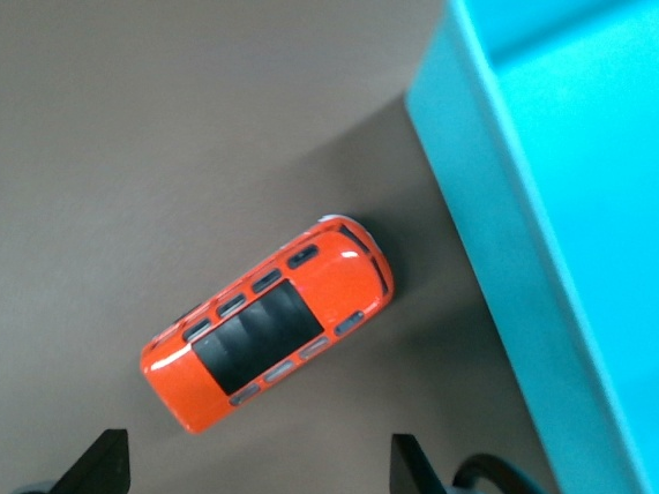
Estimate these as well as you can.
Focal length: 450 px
1. How far to the side of the end effector does the blue box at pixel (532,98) lie? A rough figure will do.
For the fingers to line up with the blue box, the hand should shift 13 cm to the right.
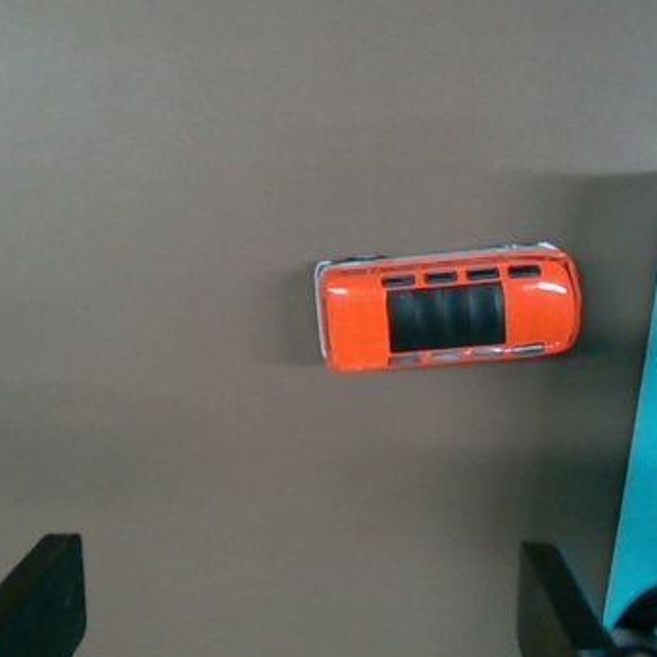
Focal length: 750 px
2. How far to the side of the end effector does the small orange toy bus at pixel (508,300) lie? A rough figure will do.
For the fingers to line up with the small orange toy bus, the hand should shift 8 cm to the right.
